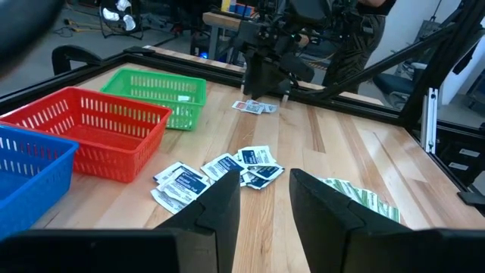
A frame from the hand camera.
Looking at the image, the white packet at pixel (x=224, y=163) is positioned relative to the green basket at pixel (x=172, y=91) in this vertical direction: down.
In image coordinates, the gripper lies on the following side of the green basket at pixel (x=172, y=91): right.
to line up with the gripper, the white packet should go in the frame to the right.
